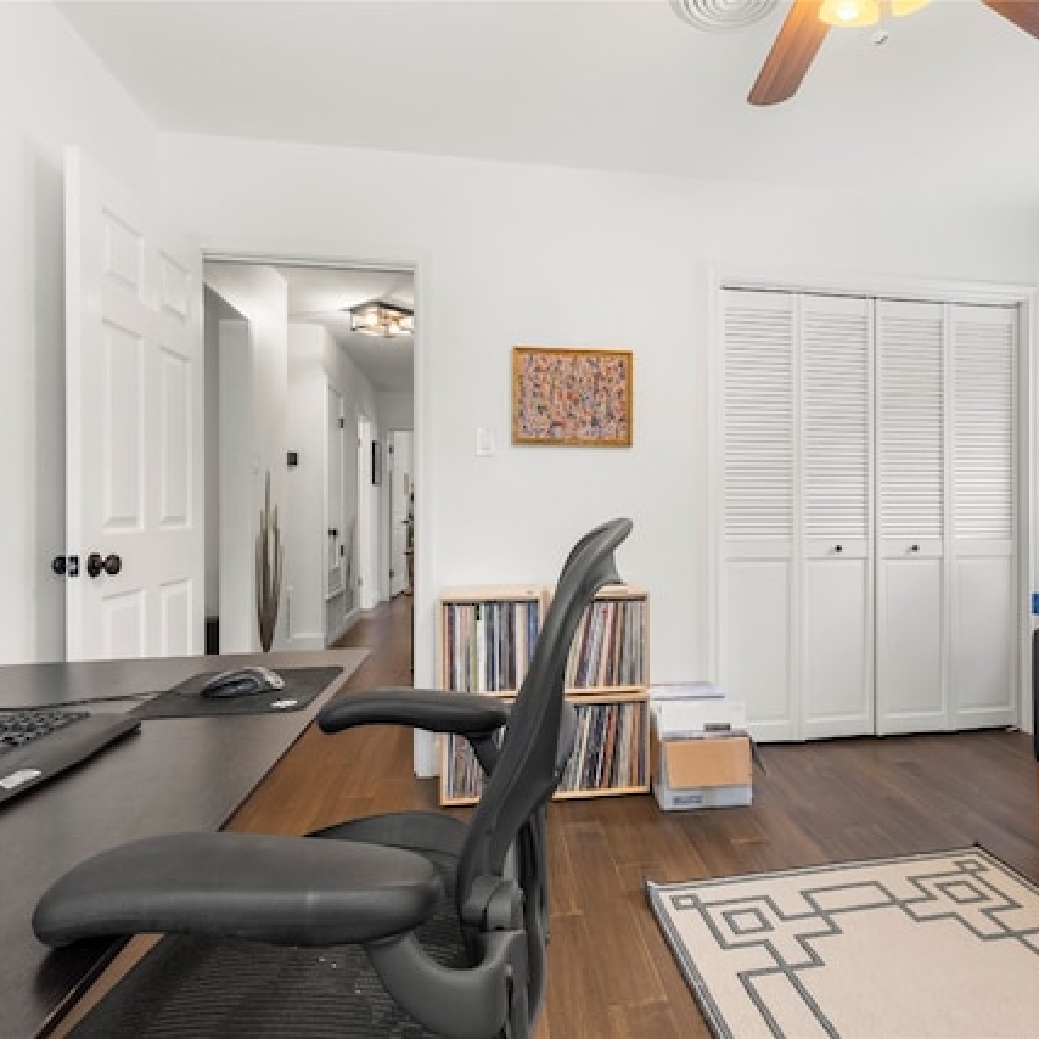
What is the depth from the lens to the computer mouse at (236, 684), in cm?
131.5
